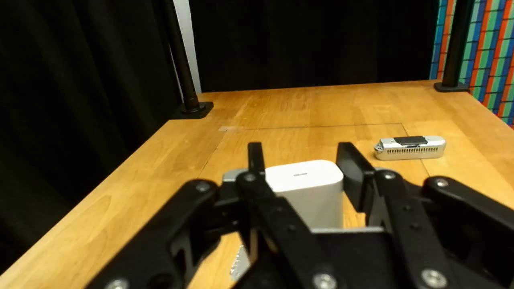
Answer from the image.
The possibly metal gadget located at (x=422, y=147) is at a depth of 40.0 centimeters.
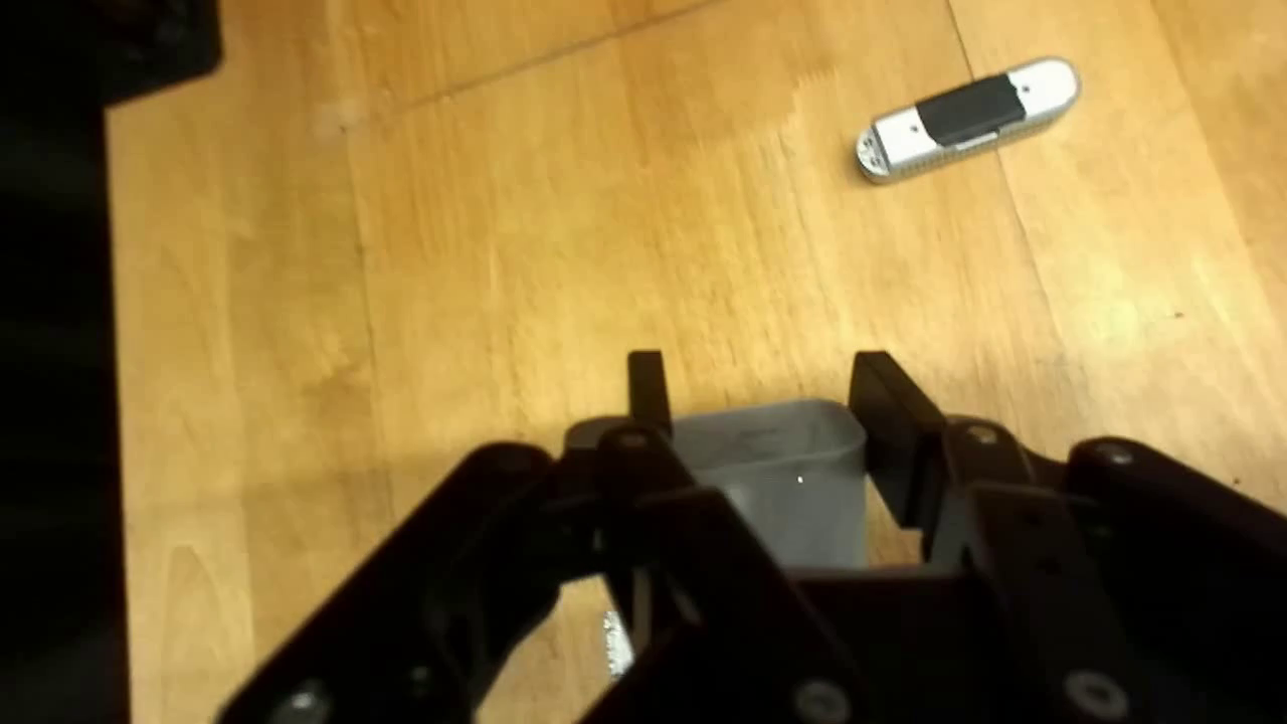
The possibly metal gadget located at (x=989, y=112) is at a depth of 31.0 centimeters.
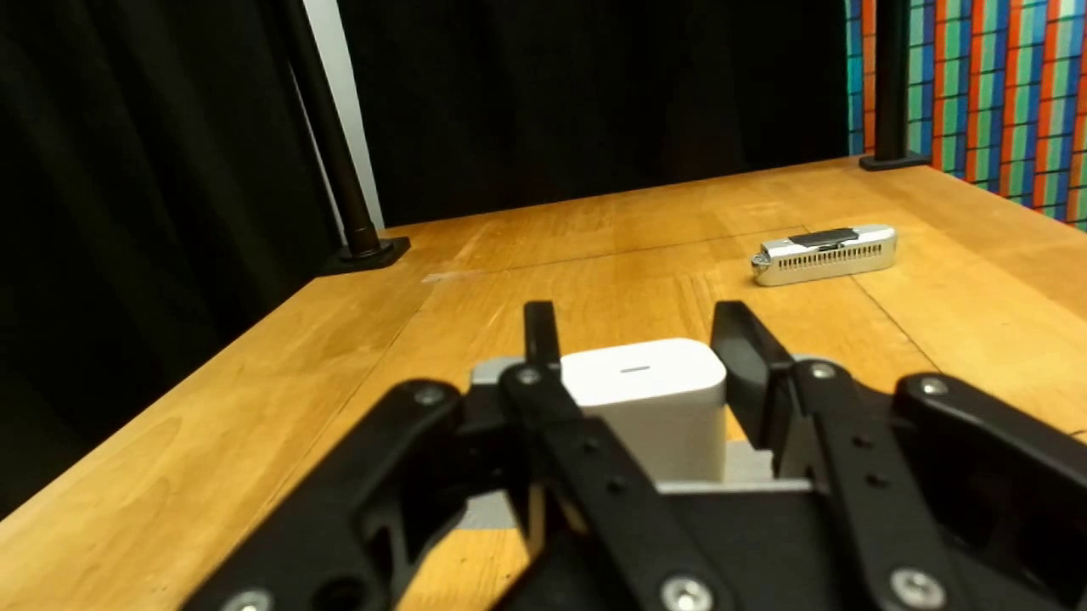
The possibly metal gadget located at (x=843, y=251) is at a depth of 40.3 centimeters.
